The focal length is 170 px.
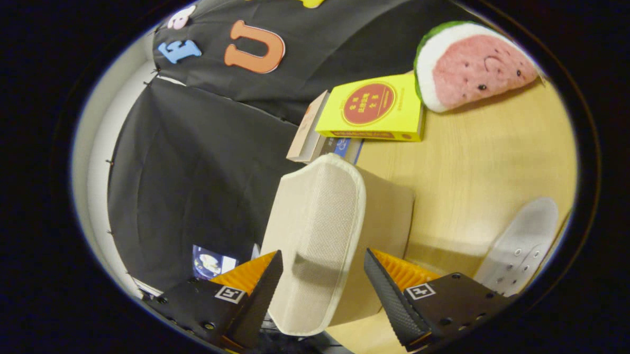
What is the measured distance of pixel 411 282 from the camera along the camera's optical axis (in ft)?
0.229

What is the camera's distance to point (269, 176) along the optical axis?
995mm

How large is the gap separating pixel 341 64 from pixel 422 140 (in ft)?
1.297

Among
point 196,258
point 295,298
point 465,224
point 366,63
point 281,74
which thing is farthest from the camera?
point 196,258

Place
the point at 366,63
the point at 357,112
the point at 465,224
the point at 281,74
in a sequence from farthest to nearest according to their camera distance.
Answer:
the point at 281,74 > the point at 366,63 > the point at 357,112 > the point at 465,224

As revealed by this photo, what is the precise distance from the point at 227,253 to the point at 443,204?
124.2cm

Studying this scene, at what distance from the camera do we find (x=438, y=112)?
23.9 cm

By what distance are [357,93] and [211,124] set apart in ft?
2.977

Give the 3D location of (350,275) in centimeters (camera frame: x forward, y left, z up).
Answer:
(13.1, -3.2, -10.4)

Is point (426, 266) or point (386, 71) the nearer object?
point (426, 266)

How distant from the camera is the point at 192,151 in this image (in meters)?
0.854

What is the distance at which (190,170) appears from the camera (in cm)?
86.4

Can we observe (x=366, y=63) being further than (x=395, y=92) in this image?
Yes

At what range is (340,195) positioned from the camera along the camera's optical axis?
0.456 ft

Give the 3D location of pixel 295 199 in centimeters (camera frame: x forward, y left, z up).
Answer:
(18.2, 2.1, -2.8)

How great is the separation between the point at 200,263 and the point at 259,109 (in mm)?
1181

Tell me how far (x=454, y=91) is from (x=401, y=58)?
11.59 inches

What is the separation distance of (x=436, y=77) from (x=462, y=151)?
5.33 inches

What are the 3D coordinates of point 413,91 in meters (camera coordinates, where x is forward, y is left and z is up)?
(0.243, -0.184, 0.190)

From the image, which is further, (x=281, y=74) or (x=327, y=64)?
(x=281, y=74)

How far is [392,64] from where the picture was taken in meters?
0.348

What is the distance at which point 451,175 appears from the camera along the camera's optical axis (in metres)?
0.194

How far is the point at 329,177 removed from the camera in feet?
0.469
